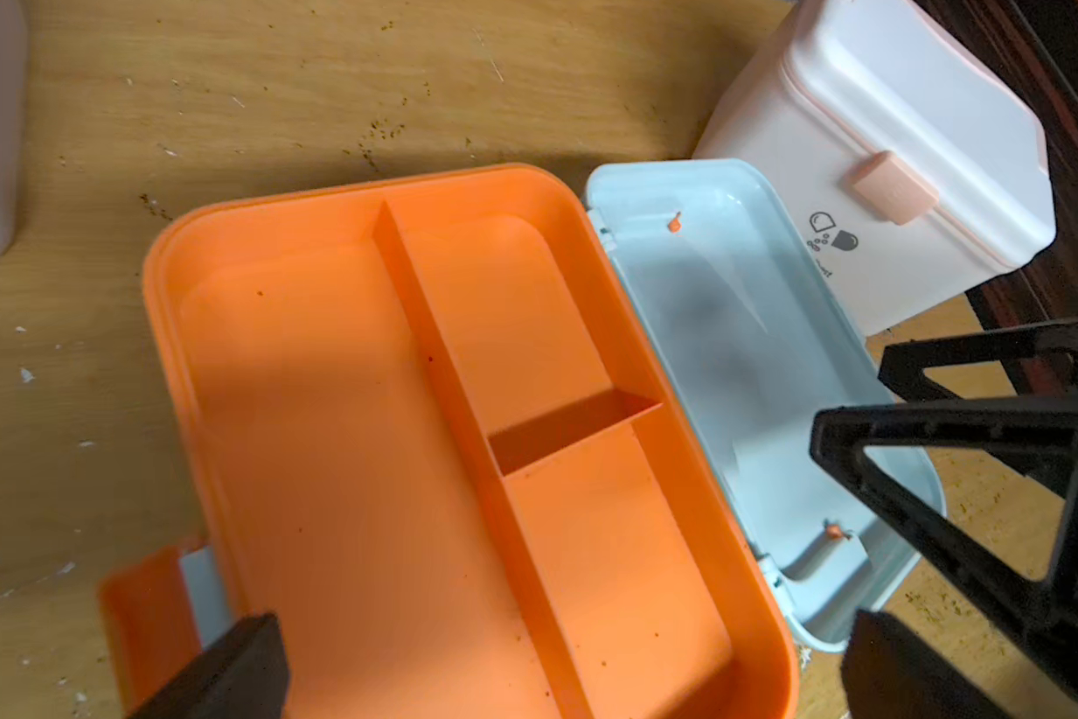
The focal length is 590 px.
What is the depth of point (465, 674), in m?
0.181
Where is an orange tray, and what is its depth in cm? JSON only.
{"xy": [466, 504], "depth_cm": 19.9}
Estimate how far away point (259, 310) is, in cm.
19.4
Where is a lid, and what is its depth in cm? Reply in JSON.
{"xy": [874, 62], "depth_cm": 36.6}
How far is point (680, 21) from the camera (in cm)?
59.1
